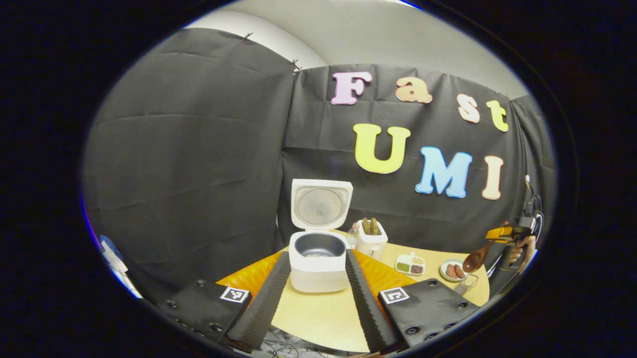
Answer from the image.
[request] Test: the white rice cooker at <318, 271> width greater than 60 centimetres? True or false?
[reply] false
[request] the depth at the white toaster at <370, 240>? Tell me briefly.
[reply] 66.6 centimetres or so.
[request] What's the camera's distance to the white rice cooker at <318, 271>? Tell me briefly.
[reply] Maybe 43.8 centimetres.
